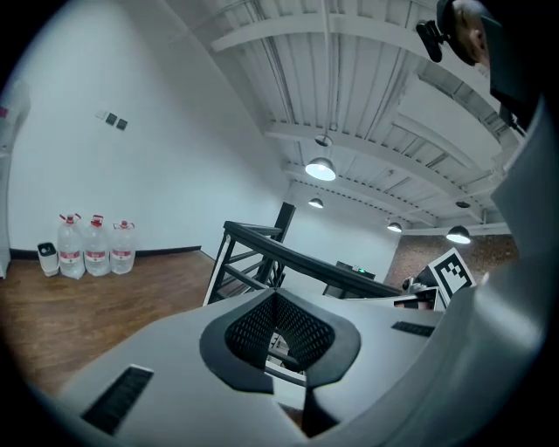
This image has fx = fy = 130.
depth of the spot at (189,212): 1.82m
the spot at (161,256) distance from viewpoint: 1.50m
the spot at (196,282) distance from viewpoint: 1.41m
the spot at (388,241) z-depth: 5.28m
